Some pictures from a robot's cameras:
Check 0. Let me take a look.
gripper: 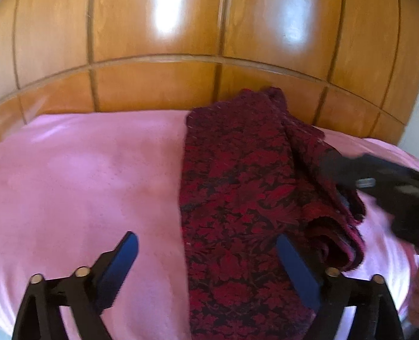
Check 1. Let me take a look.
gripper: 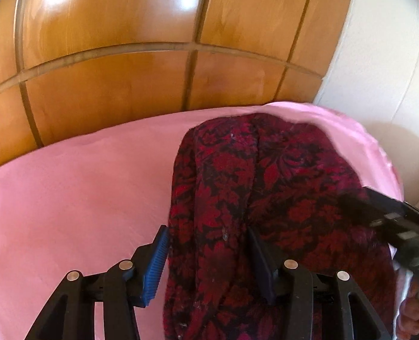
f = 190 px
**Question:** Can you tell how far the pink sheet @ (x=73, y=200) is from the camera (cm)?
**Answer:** 17.9

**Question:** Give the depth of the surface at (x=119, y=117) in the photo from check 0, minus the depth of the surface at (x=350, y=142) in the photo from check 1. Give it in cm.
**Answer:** -7.6

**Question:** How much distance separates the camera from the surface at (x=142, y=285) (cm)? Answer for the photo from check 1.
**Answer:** 6.4

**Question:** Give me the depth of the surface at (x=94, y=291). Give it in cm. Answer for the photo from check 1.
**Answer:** 5.8

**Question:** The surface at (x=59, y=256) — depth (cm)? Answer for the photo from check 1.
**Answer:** 12.5

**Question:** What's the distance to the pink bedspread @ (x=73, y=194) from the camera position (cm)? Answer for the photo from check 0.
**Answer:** 20.8

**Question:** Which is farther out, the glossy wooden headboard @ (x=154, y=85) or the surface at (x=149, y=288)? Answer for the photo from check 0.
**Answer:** glossy wooden headboard @ (x=154, y=85)

